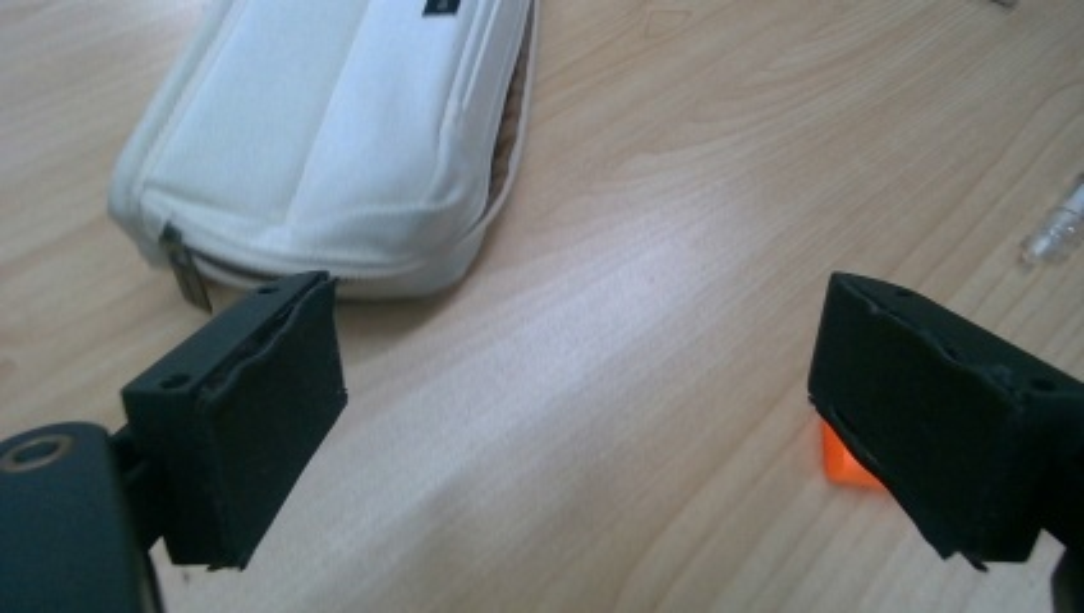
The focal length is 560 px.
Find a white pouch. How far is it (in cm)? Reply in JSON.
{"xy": [320, 154], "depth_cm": 16.9}
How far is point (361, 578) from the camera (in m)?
0.152
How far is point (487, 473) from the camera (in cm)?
16.8
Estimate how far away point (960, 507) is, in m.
0.069
